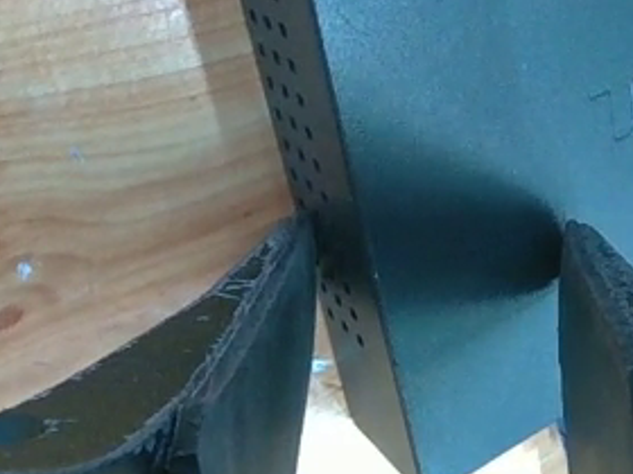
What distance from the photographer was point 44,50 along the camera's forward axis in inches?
5.04

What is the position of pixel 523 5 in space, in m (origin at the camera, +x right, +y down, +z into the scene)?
(0.028, -0.031, 0.128)

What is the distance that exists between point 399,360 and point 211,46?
5.1 cm

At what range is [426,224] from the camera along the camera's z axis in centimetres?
13.4

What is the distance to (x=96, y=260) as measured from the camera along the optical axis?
142 mm

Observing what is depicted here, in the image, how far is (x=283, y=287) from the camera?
0.12m

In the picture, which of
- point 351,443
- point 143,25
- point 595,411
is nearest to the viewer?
point 595,411

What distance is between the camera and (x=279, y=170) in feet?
0.49

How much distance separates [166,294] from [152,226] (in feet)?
0.04

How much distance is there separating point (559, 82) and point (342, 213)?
0.04 meters

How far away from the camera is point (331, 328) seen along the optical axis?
161mm

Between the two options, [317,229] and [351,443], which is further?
[351,443]

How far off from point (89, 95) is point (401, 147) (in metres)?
0.04

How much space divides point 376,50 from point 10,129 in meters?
0.05

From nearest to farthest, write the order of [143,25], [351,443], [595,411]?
[595,411]
[143,25]
[351,443]

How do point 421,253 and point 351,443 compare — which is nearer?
point 421,253

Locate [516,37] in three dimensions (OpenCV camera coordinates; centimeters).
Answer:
(2.7, -2.7, 13.0)

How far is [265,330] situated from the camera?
105 millimetres

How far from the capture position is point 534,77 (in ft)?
0.44

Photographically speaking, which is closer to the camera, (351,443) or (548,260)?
(548,260)

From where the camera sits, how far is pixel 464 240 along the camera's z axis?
13.8cm

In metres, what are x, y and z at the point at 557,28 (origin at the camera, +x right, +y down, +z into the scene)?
(0.034, -0.029, 0.132)

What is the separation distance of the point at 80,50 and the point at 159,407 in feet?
0.21
